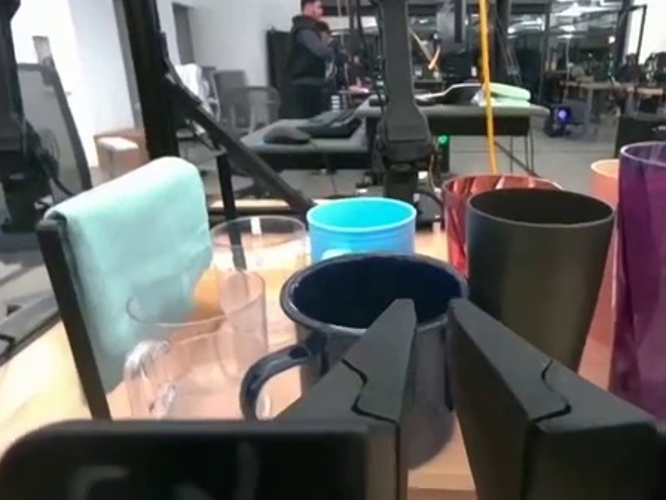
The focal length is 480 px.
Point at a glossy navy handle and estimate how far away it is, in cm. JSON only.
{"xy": [287, 357], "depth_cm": 23.7}
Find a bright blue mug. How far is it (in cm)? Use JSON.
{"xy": [357, 234], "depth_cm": 34.8}
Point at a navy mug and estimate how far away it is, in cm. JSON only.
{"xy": [338, 293], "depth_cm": 30.4}
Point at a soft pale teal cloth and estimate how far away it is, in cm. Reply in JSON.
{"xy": [138, 249], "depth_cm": 27.2}
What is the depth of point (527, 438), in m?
0.063
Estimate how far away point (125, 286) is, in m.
0.261
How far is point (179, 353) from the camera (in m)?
0.273
